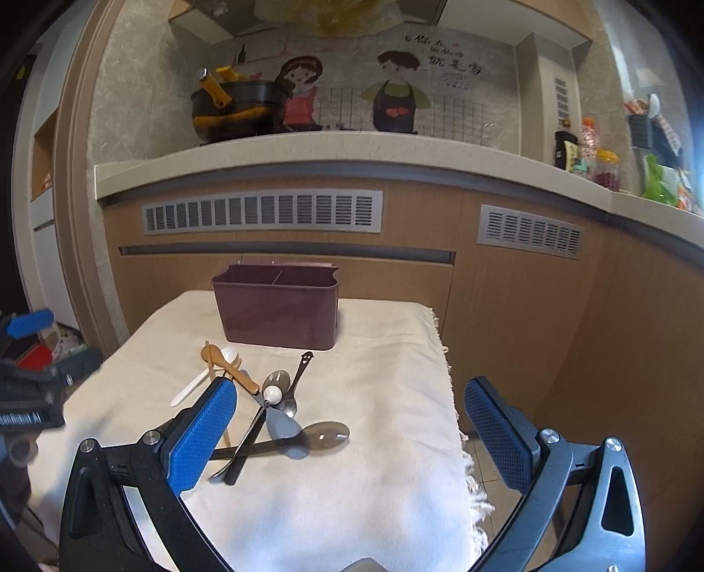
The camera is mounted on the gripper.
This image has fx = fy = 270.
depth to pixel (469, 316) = 55 cm
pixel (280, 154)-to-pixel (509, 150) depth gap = 42 cm
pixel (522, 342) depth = 57 cm
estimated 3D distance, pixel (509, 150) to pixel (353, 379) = 109 cm
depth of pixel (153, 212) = 52 cm
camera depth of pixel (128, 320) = 67 cm
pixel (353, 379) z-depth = 34 cm
